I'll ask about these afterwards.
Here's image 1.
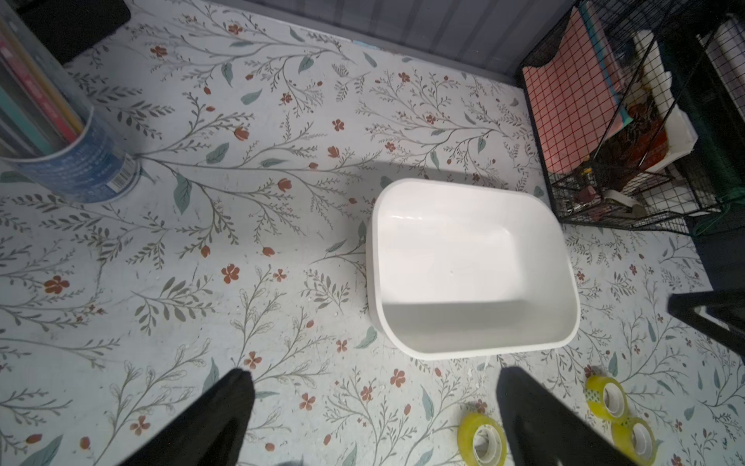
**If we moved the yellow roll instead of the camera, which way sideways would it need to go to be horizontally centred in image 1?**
left

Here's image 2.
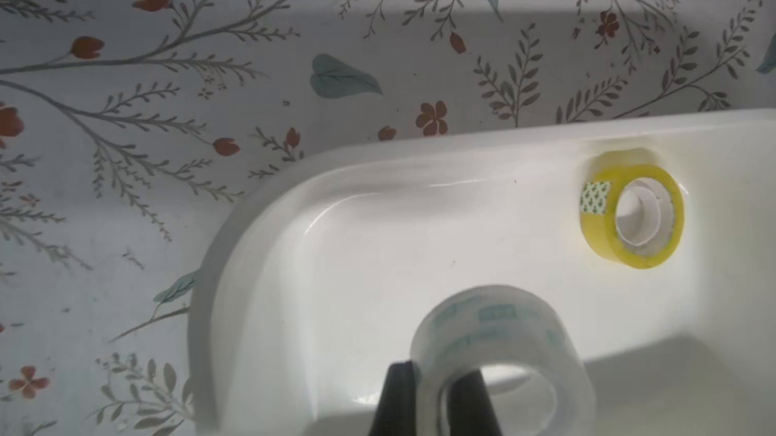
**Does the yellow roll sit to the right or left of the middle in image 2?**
right

